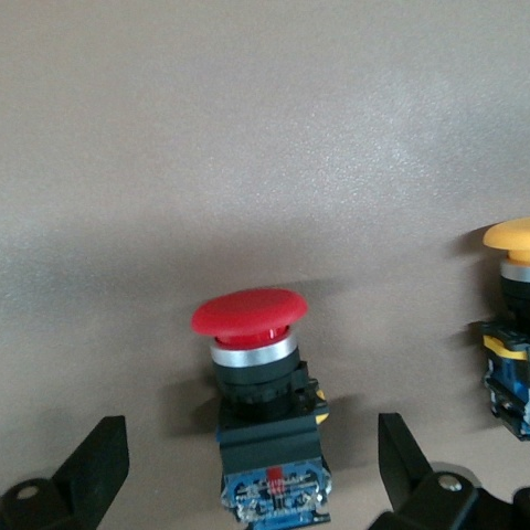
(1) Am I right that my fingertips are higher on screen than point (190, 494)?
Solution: Yes.
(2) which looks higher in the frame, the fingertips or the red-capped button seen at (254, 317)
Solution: In the frame, the red-capped button seen at (254, 317) appears higher than the fingertips.
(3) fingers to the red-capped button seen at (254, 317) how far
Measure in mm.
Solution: Around 53 millimetres, I'd say.
